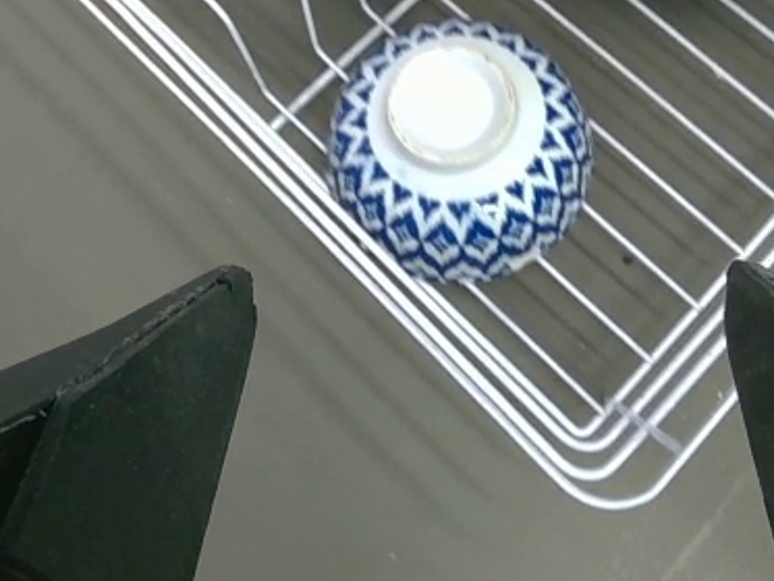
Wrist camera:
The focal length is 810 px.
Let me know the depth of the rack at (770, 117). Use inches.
Roughly 15.0 inches.
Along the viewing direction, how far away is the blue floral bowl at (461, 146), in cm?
Roughly 30.5 centimetres.
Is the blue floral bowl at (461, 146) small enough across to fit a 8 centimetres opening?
No.
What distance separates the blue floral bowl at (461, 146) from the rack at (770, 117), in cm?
Roughly 16.4 centimetres.
